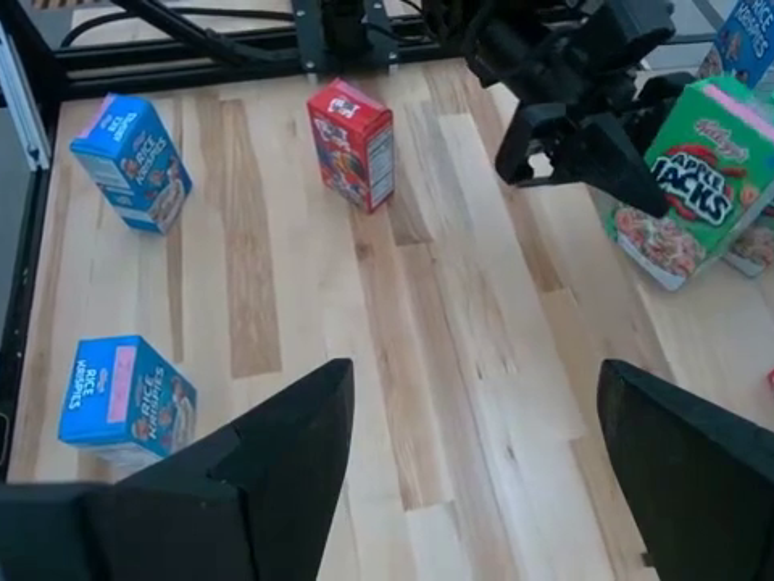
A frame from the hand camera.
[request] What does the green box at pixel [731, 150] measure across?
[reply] The width across the green box at pixel [731, 150] works out to 7.6 centimetres.
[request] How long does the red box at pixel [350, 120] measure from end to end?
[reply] In the real world, the longest dimension of the red box at pixel [350, 120] is about 13.5 centimetres.
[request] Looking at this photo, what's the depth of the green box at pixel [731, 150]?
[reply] The green box at pixel [731, 150] sits 29.7 centimetres from the camera.
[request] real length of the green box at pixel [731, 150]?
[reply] The maximum extent of the green box at pixel [731, 150] is roughly 12.5 centimetres.
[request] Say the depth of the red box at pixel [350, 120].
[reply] The red box at pixel [350, 120] appears at a camera distance of 48.7 centimetres.
